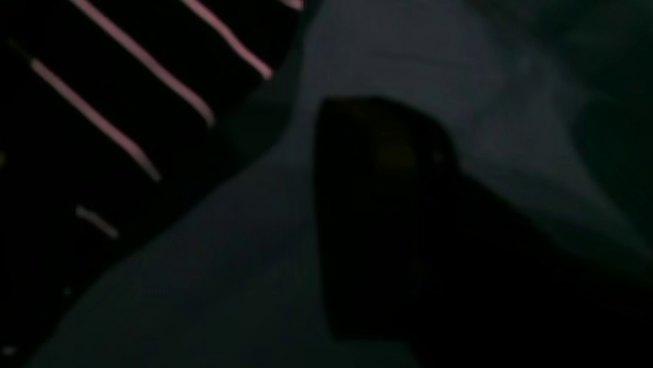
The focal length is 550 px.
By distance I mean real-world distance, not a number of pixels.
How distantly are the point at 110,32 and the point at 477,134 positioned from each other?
0.156 metres

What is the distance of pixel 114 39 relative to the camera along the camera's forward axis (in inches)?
7.48

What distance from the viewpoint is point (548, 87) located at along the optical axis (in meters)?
0.266

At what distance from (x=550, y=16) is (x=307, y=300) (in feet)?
0.556

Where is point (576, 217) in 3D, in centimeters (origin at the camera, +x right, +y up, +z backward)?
(10.3, -1.5, -25.9)

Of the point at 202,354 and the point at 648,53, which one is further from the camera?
the point at 648,53

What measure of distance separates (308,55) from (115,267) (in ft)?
0.378

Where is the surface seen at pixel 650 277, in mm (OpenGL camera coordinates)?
(134, -40, -265)

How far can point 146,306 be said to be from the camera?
0.194 meters

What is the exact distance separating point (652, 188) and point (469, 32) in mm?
106

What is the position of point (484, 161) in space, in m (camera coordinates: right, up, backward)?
(0.064, 0.009, -0.249)

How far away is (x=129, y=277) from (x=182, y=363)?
37 mm

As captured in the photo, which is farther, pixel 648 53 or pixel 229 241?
pixel 648 53

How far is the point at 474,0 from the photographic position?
0.262 m

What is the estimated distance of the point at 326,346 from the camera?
214 millimetres

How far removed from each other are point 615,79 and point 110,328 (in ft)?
0.799

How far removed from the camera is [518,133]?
25.7 cm

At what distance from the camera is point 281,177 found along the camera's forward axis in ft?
0.719

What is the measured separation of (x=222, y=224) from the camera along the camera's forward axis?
0.684 ft

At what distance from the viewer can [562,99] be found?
0.267 meters
